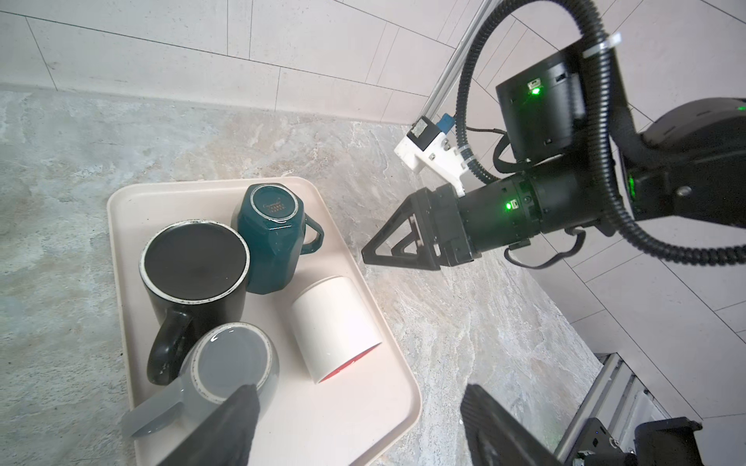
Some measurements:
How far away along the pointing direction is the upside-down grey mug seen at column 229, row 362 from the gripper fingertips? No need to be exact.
Approximately 0.06 m.

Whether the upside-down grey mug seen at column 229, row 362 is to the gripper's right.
No.

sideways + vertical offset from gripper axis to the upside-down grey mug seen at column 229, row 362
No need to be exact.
0.09 m to the left, then 0.06 m down.

